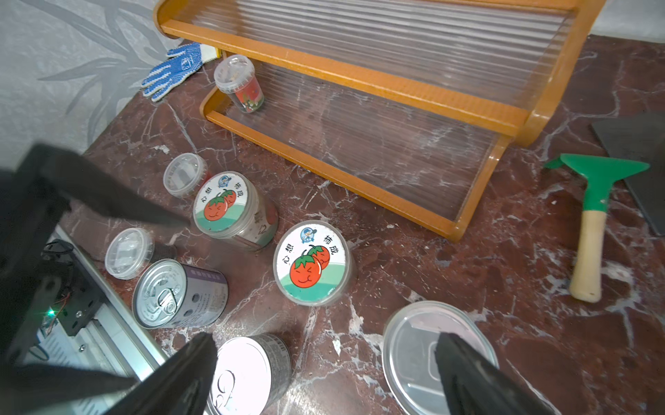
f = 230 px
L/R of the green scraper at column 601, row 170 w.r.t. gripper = right
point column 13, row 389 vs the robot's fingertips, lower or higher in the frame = lower
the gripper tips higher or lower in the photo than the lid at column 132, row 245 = lower
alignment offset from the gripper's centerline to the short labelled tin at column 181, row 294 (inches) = left 7 / down 5
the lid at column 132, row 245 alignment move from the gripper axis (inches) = left 11 / down 4
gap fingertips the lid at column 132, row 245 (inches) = 15
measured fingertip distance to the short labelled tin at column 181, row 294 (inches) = 10
